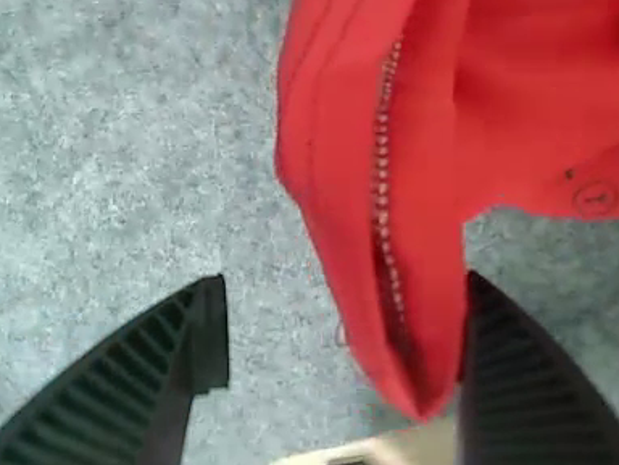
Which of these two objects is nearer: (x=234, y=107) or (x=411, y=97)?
(x=411, y=97)

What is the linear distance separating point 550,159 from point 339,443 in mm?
121

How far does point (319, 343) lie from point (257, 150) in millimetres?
66

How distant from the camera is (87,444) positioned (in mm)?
92

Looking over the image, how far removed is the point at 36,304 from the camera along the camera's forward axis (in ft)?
0.75

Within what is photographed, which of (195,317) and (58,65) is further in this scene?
(58,65)

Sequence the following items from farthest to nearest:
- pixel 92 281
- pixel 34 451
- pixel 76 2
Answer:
pixel 92 281 → pixel 76 2 → pixel 34 451

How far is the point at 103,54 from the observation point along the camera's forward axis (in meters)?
0.20

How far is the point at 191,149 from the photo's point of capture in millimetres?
212

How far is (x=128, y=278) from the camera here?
0.744 feet

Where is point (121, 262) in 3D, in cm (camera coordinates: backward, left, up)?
(-22.5, 5.8, -0.9)

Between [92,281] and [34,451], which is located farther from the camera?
[92,281]

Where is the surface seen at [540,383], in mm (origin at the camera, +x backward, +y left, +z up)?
(-103, -31, -20)

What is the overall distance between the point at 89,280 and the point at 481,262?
4.79 inches

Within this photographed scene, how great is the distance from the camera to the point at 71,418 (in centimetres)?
9.5

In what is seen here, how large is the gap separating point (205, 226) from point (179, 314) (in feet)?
0.34

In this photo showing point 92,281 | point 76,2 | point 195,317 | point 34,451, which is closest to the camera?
point 34,451

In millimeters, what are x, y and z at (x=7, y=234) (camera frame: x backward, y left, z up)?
(-220, 93, -1)

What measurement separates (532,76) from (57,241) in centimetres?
14.5

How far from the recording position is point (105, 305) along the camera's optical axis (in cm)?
23.0

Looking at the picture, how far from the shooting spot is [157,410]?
101mm

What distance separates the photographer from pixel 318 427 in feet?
0.81

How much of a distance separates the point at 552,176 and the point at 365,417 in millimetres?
103
